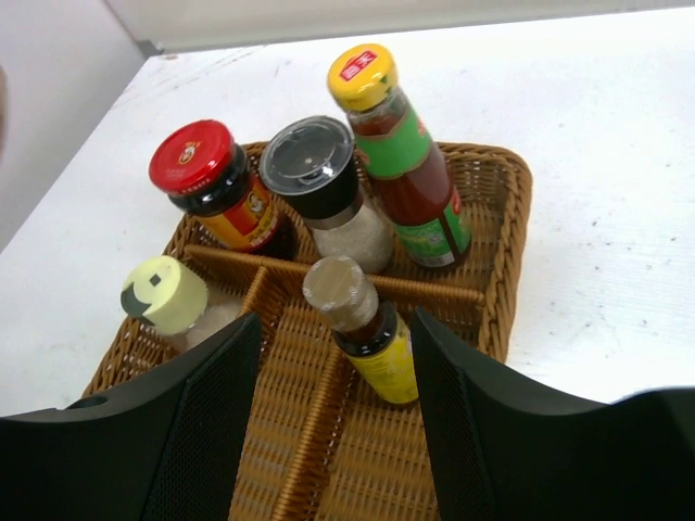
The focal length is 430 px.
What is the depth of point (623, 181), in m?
0.347
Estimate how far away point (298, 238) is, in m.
0.408
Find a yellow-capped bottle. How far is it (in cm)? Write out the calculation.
Position in the image: (370, 331)
Endpoints: (342, 349), (394, 308)
Size in pixels = √((394 - 342)² + (349 - 308)²) = 66 px
Real size ≈ 3.5 cm
Depth = focal length · real size / size in pixels = 430 · 3.5 / 66 = 22.8 cm
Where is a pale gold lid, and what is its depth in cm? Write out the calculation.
Position in the image: (337, 288)
Endpoints: (317, 263), (365, 325)
Size in pixels = √((365 - 317)² + (325 - 263)²) = 78 px
Real size ≈ 3.6 cm
Depth = focal length · real size / size in pixels = 430 · 3.6 / 78 = 19.8 cm
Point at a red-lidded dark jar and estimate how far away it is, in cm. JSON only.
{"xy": [199, 167], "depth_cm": 29.0}
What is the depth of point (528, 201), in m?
0.294
